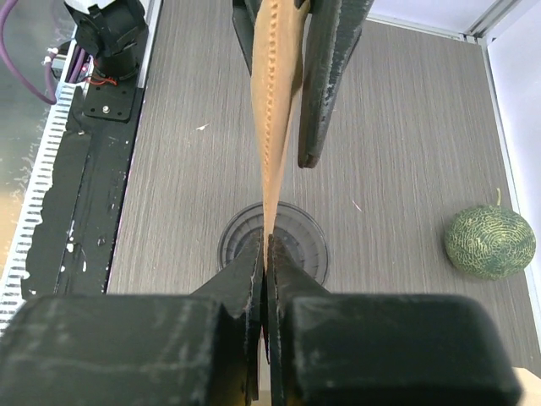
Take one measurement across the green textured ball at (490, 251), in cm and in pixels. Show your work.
Actual size ≈ 11.1 cm
Edges: (490, 205), (490, 279)
Size in pixels = 279 - 205 = 74 px
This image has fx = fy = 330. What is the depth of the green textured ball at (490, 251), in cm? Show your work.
Depth = focal length * actual size / size in pixels = 330 * 11.1 / 74 = 49.5 cm
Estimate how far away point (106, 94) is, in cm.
52.6
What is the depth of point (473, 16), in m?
0.775
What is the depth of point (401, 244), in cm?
56.3
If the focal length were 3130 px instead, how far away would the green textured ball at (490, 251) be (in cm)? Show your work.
Depth = focal length * actual size / size in pixels = 3130 * 11.1 / 74 = 469.5 cm
